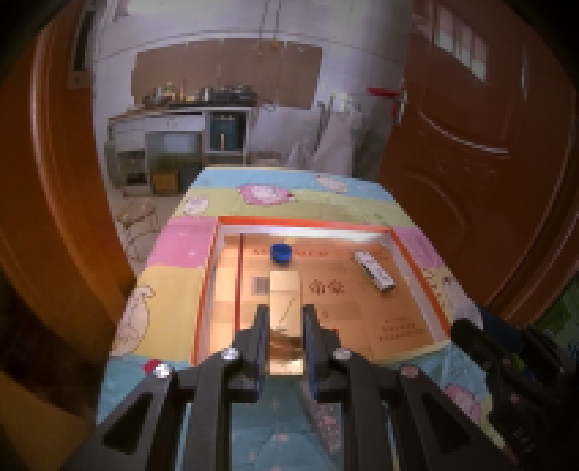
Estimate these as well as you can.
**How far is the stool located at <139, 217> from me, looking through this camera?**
Approx. 974 mm.

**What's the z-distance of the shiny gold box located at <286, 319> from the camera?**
Approx. 113 mm.

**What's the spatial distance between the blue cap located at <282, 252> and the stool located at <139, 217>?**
Approx. 1032 mm.

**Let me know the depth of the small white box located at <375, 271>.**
Approx. 302 mm.

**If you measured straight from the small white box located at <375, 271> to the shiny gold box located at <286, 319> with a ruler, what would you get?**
Approx. 227 mm.

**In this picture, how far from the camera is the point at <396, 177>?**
Approx. 908 mm.

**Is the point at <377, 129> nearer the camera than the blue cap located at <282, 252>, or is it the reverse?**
The blue cap located at <282, 252>.

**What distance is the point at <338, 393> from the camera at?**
Approx. 67 mm.

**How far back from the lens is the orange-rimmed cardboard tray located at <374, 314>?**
Approx. 261 mm.

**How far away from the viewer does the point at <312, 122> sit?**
Approx. 1778 mm.

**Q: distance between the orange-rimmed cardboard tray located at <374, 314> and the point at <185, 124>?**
Approx. 1666 mm.

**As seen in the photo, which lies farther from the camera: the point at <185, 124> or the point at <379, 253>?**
The point at <185, 124>.

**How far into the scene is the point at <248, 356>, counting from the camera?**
Approx. 81 mm.

